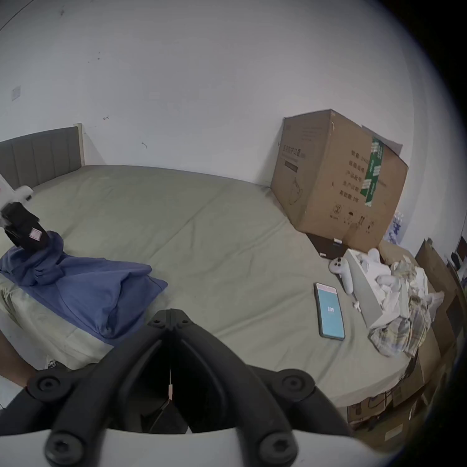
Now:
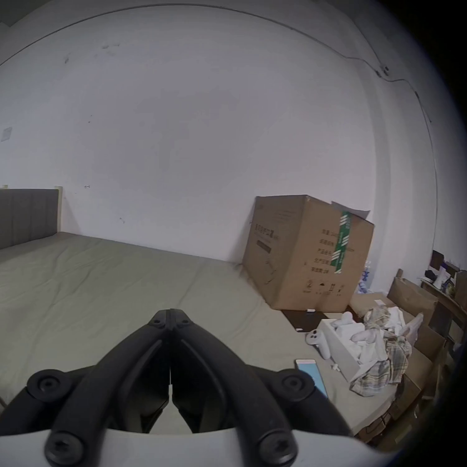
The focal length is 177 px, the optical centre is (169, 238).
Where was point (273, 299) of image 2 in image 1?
[298, 219]
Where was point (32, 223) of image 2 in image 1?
[55, 161]
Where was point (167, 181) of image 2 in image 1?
[187, 102]
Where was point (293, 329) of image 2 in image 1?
[316, 254]
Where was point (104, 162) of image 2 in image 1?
[119, 92]
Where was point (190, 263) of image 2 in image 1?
[214, 182]
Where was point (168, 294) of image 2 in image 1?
[187, 205]
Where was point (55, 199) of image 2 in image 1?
[75, 136]
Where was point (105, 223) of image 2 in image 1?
[127, 150]
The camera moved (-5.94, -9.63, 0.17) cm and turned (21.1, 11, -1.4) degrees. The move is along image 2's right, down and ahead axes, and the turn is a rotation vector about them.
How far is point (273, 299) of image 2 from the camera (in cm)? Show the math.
In image 1: (298, 219)
Lens distortion: too large to triangulate
Depth ≈ 67.0 cm
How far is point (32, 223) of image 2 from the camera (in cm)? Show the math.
In image 1: (55, 161)
Lens distortion: too large to triangulate
Depth ≈ 101.0 cm
